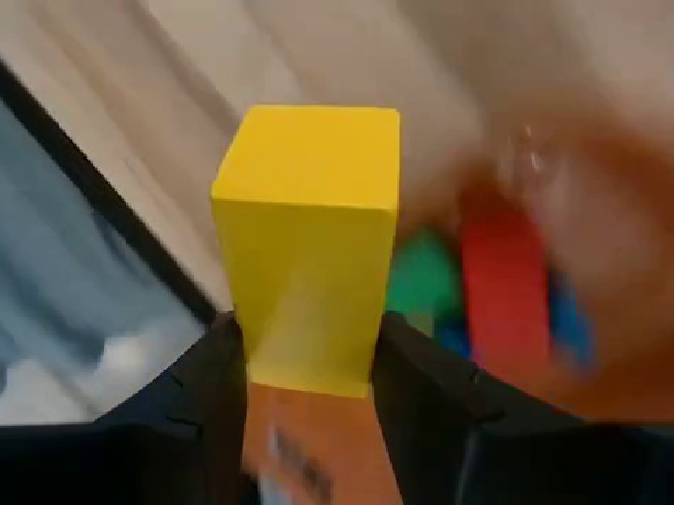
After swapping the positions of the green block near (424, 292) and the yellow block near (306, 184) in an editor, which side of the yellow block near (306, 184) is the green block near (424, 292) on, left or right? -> Left.
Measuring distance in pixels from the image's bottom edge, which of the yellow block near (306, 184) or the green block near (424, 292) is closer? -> The green block.
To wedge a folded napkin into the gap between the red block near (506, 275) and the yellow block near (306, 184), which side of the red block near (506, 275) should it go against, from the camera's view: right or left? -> Left.
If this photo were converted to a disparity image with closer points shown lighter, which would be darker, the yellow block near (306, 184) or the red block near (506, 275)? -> The red block.
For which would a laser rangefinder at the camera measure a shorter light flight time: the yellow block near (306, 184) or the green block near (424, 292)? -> The yellow block.
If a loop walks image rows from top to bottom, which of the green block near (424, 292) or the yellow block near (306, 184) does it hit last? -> The green block.
